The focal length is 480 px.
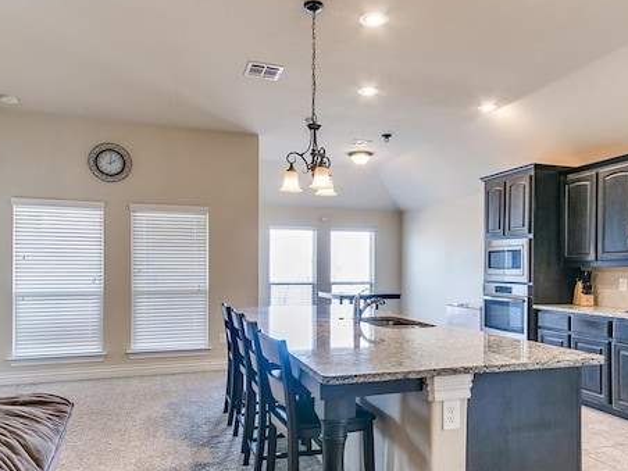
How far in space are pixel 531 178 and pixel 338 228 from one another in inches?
176

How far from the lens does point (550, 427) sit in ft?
6.48

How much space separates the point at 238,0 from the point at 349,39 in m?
0.85

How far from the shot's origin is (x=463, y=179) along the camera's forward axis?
23.2 feet

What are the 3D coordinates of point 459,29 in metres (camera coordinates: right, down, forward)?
(1.00, -1.40, 3.41)

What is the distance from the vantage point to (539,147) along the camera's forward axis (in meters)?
5.36

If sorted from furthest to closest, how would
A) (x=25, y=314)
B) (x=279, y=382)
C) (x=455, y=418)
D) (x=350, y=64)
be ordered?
(x=25, y=314) > (x=350, y=64) > (x=279, y=382) > (x=455, y=418)

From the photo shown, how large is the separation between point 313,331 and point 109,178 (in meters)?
3.81

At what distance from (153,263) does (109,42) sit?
105 inches

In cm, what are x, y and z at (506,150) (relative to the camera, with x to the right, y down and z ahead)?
(230, -100, 577)

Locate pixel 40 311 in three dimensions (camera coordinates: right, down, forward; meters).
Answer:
(-2.98, 0.85, 5.37)

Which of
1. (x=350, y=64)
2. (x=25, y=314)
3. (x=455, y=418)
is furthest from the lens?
(x=25, y=314)

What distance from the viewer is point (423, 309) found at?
8.58 m

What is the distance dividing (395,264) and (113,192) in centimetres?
549

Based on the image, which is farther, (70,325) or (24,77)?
(70,325)

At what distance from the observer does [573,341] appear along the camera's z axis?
4.38 metres

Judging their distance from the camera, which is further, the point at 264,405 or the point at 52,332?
the point at 52,332

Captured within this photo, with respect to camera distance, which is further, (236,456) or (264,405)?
(236,456)

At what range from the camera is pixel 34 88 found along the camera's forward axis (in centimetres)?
473

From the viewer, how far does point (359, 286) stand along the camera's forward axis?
919 cm

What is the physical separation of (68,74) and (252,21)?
198cm

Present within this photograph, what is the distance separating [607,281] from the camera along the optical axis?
4.85 meters

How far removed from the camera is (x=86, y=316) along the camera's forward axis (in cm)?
550
